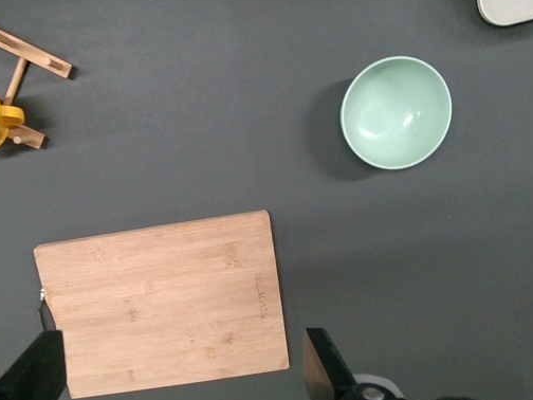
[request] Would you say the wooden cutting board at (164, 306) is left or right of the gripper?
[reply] left
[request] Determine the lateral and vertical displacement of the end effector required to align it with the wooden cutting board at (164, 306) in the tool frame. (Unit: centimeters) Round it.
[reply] 6 cm to the left / 12 cm down
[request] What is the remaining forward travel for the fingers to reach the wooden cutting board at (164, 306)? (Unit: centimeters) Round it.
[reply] approximately 41 cm
